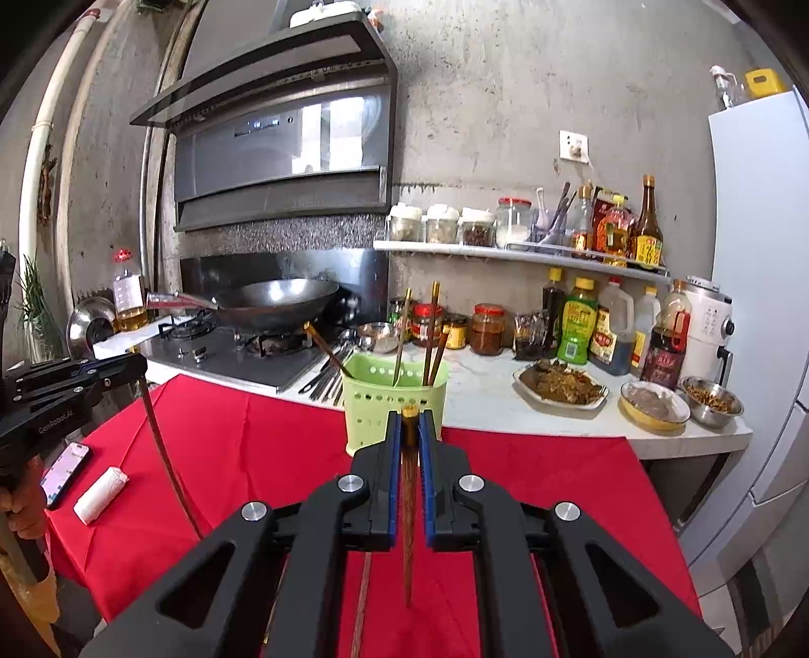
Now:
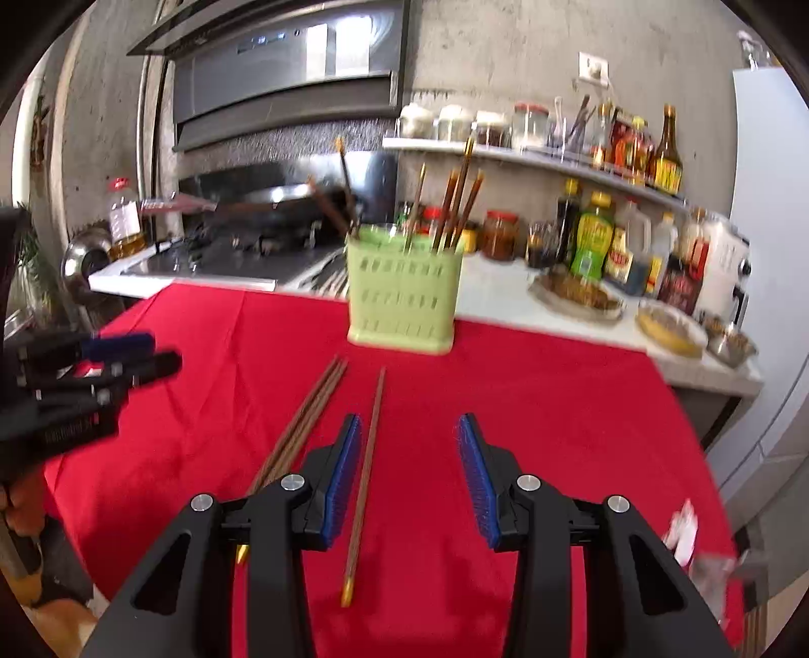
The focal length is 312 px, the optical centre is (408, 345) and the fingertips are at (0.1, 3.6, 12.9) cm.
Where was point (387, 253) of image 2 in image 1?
[378, 389]
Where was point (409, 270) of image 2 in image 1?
[398, 400]
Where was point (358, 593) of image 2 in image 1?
out of view
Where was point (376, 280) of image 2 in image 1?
[369, 408]
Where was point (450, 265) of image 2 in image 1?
[434, 395]
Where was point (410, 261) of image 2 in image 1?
[398, 395]
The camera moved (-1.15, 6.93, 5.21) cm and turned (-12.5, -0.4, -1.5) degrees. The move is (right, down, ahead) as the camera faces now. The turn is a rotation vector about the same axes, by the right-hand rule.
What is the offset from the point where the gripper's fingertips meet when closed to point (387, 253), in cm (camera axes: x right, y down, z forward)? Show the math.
Same point in image 1: (378, 389)
Lens distortion: small
Corrected for the turn = (378, 389) rotated by (12.5, 0.4, 1.5) degrees = (380, 320)
Parallax in y = 320 − 253 = 67 px
Pixels from centre = 320 − 345 = -25 px
Depth = (focal length × move down − pixels from centre × move ahead) / parallax = (312 × 6.93 − (-25) × 5.21) / 67 = (2162.16 − (-130.25)) / 67 = 2292.41 / 67 = 34.2 cm
Right of the camera ≈ -2.3 cm
Down from the camera ≈ -10.4 cm
From the fingertips = (right, down, depth) − fingertips = (-2.3, -10.4, 34.2) − (0.1, 3.6, 12.9) = (-2.4, -14.0, 21.3) cm
If I closed now, would that point be between the fingertips? no
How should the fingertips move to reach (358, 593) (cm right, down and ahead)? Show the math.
Same point in image 1: out of view, so can't triangulate
Estimated depth ≈ 15.9 cm
Right of the camera ≈ -3.4 cm
Down from the camera ≈ 16.7 cm
From the fingertips = (right, down, depth) − fingertips = (-3.4, 16.7, 15.9) − (0.1, 3.6, 12.9) = (-3.5, 13.1, 3.0) cm
If I closed now, would that point be between the fingertips? no
